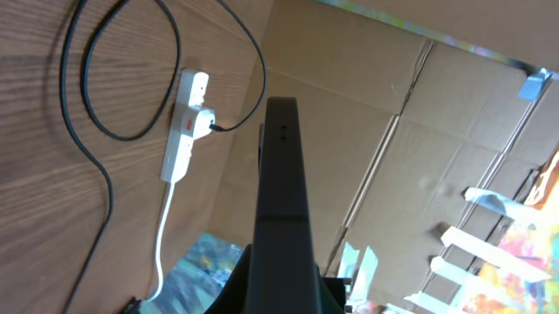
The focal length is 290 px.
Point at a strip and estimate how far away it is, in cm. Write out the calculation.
Pixel: (455, 236)
Edges: (443, 233), (541, 279)
Span in the image = √((541 − 443)² + (279 − 233)²) = 108 px
Physical span ≈ 31.2 cm
Depth = focal length × physical span / span in the image = 290 × 31.2 / 108 = 83.8 cm
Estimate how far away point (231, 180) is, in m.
0.930
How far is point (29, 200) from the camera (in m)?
0.272
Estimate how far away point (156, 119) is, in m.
0.432
